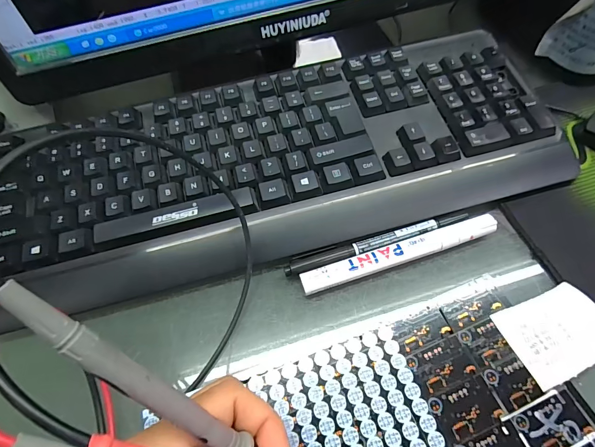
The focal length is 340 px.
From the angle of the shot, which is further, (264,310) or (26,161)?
(26,161)

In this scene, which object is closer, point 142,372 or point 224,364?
point 142,372

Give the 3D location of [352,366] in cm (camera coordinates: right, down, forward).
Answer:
(3.3, 8.4, 20.4)

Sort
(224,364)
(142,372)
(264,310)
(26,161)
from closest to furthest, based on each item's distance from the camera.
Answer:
(142,372)
(224,364)
(264,310)
(26,161)

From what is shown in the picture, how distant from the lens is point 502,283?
23.2cm

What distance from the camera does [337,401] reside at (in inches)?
7.67

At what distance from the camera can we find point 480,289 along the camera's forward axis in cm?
22.8

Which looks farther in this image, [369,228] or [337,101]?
[337,101]

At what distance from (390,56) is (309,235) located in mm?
174

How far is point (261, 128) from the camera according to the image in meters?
0.27

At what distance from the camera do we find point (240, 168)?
0.26 metres

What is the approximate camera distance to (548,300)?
0.701 feet

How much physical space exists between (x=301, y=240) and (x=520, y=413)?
16.1 centimetres

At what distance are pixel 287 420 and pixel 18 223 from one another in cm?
23.0

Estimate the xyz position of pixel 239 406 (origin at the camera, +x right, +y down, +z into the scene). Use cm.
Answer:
(-2.6, 8.1, 15.2)

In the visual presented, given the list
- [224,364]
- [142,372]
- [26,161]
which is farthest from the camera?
[26,161]

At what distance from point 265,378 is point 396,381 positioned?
76mm

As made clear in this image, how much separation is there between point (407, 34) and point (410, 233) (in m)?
0.31

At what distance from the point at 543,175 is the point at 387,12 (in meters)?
0.18

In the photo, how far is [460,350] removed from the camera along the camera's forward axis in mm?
205

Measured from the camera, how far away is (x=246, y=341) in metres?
0.22

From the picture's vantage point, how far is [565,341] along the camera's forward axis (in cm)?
19.9

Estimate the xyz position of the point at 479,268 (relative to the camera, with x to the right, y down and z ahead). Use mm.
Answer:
(127, 31, 241)
